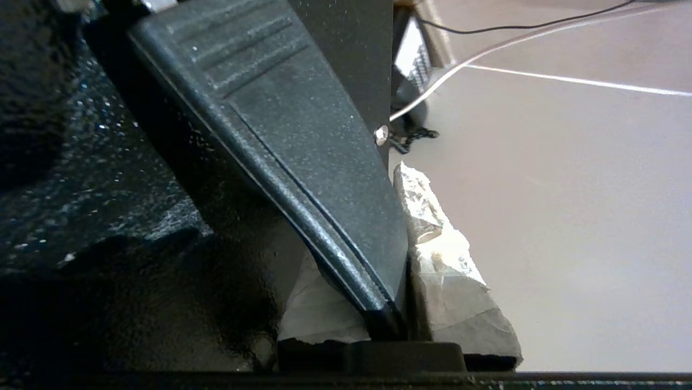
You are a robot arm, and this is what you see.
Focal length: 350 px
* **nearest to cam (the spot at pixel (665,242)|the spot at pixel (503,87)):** the spot at pixel (665,242)
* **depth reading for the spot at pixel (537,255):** 0.610 metres
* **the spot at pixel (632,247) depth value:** 0.549 metres
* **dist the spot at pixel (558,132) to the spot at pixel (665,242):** 0.236 metres
